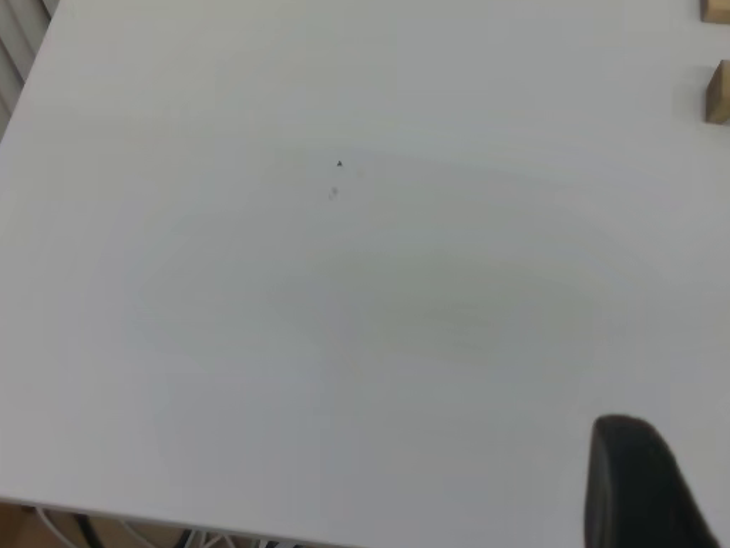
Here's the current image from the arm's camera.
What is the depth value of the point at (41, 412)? 19.6 inches
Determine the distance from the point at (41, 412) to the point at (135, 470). 2.6 inches
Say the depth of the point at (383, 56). 23.8 inches
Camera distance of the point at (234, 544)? 54.1 inches
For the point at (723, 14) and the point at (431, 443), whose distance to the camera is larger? The point at (723, 14)
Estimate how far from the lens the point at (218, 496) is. 18.5 inches
